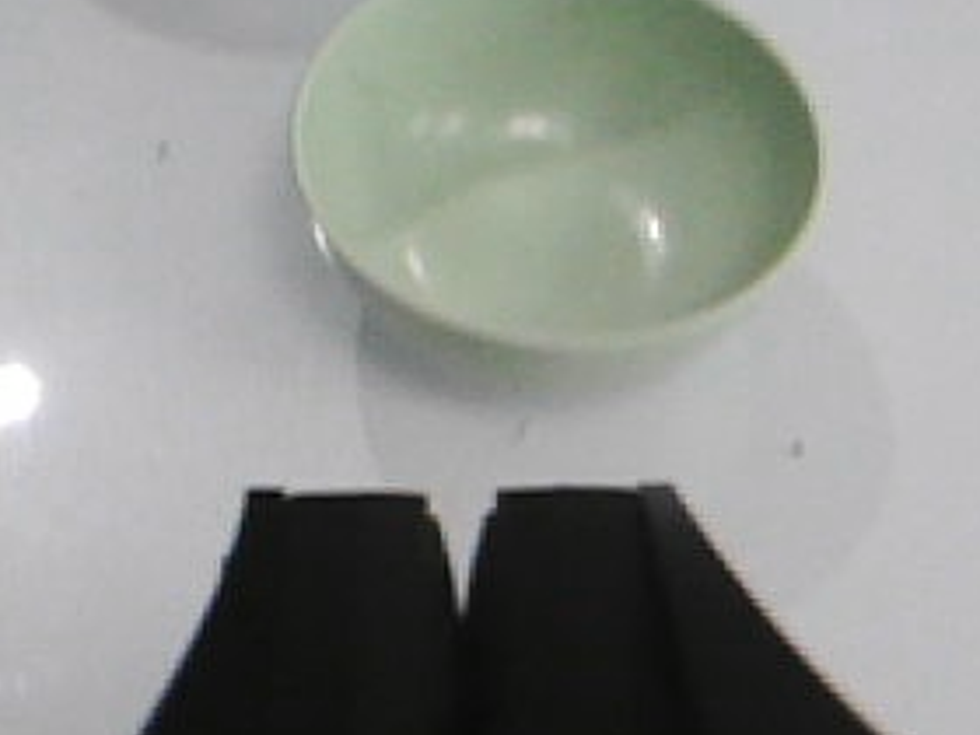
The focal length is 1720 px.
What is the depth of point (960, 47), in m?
0.544
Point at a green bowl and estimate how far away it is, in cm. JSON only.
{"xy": [554, 152], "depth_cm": 50.3}
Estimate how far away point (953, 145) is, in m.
0.516
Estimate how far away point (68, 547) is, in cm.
41.8
